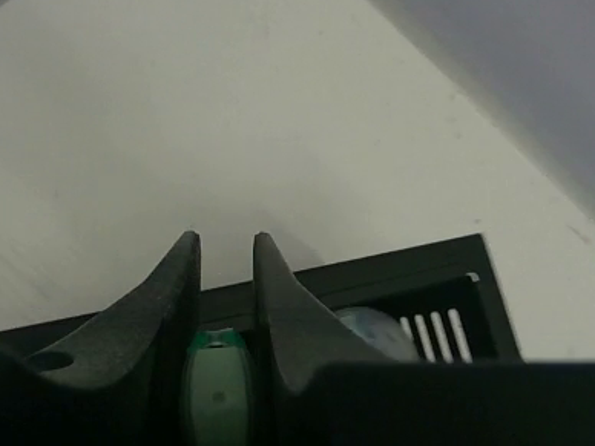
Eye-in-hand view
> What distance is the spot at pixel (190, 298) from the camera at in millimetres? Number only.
118
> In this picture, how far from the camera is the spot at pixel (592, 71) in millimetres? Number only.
415
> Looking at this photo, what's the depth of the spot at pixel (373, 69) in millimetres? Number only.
415
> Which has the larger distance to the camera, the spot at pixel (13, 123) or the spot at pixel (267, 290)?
spot at pixel (13, 123)
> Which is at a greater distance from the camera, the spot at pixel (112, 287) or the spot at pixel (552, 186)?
spot at pixel (552, 186)
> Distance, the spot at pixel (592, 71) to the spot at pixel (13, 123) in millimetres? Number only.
375
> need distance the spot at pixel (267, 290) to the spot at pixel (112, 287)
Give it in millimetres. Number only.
227
